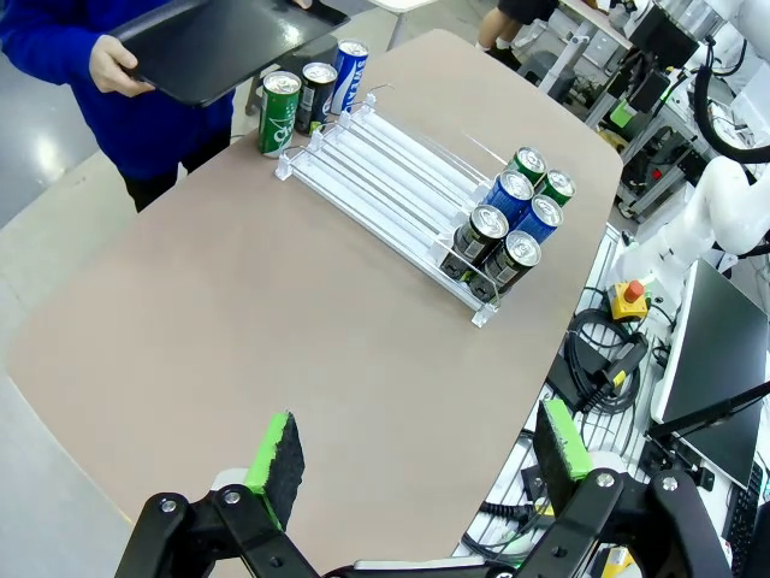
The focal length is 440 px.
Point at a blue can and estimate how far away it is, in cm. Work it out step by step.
Position in the image: (511, 192)
Opposite edges: (493, 184), (526, 206)
Span in the image = √((526 - 493)² + (206 - 184)²) = 40 px
Actual span ≈ 5.3 cm
Depth = focal length · actual span / span in the image = 440 · 5.3 / 40 = 58.3 cm
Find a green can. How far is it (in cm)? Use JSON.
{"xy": [282, 84], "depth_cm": 52.9}
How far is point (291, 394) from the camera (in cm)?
49.2
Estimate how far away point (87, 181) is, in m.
1.46
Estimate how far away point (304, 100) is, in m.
0.61
